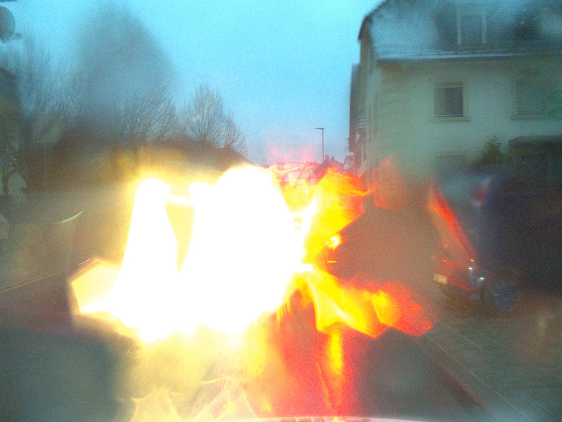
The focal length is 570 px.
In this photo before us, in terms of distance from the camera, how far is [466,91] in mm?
21321

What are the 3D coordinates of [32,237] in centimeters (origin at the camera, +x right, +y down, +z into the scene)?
(-1156, 118, 2678)

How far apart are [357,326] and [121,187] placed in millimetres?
27543

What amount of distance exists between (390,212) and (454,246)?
543 inches

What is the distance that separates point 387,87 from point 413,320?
15.4 meters

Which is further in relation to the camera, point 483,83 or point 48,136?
point 483,83

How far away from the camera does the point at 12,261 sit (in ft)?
52.8

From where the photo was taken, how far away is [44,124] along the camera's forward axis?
17.3 meters

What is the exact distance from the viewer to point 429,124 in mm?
21387

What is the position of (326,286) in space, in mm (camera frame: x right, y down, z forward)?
(769, 1224, 9595)

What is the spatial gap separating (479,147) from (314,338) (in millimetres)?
14213

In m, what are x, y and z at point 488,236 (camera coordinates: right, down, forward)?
(2.76, 0.33, 7.48)

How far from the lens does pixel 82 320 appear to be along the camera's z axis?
310 inches

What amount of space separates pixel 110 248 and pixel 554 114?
1528cm

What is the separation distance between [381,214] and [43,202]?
24518 millimetres

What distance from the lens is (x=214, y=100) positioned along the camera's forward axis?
51596 mm

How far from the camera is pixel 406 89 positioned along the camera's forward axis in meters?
21.4

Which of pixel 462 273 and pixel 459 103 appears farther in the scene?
pixel 459 103

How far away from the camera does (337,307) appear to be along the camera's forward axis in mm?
9247

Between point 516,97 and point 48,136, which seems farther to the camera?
point 516,97

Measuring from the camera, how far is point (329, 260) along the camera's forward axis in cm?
964

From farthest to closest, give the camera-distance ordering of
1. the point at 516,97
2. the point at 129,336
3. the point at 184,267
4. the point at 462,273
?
the point at 516,97
the point at 184,267
the point at 462,273
the point at 129,336

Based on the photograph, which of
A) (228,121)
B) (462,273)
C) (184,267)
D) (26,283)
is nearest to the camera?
(462,273)
